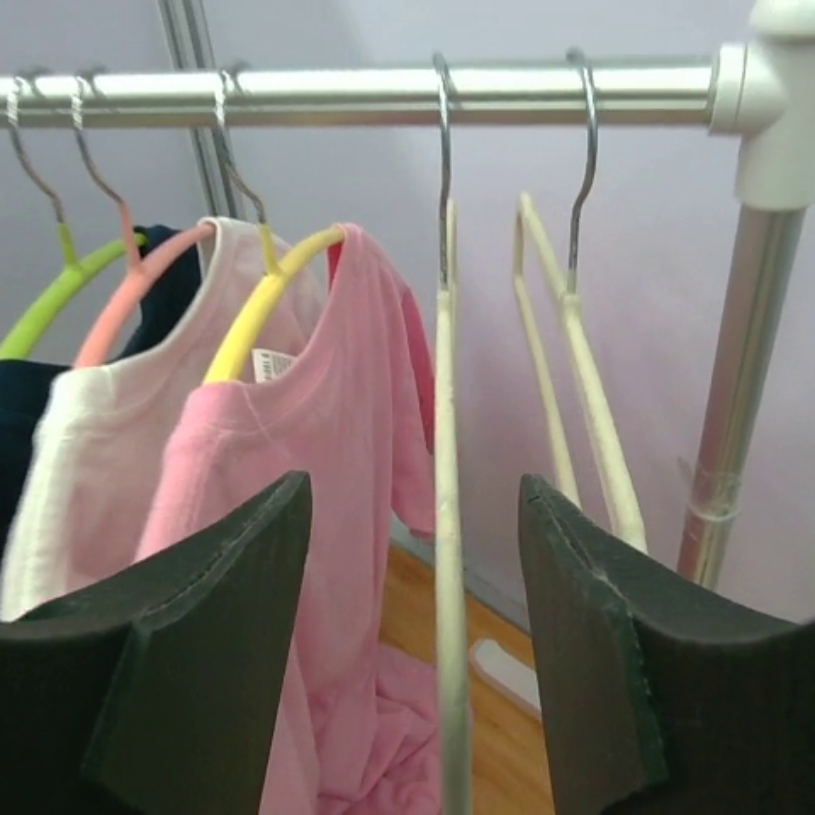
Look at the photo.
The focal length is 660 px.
What distance separates the rack post located at (807, 38) from the camera? (in m) Round it. Tell me briefly.
It's about 0.18 meters away.
tcp to the metal hook located at (576, 58) along the approach axis, how far
(in m) Round it. Tell me briefly.
Around 0.13 meters to go.
how far do I still have to push forward to be even with the pink t-shirt located at (347, 416)
(in m) Round it. Tell me briefly.
About 0.15 meters.
Is the gripper pointing at the metal hook located at (576, 58) tightly enough, meaning within 0.04 meters?
No
